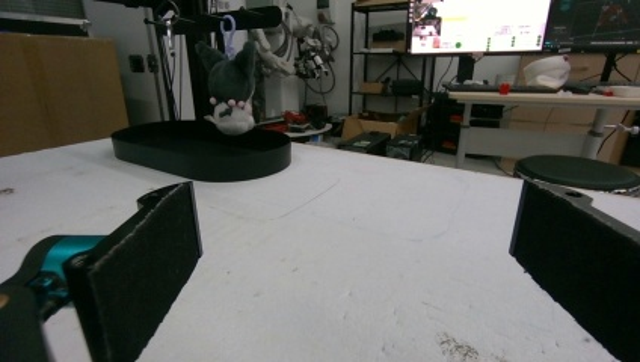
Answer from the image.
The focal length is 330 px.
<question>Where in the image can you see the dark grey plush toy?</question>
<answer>(230, 86)</answer>
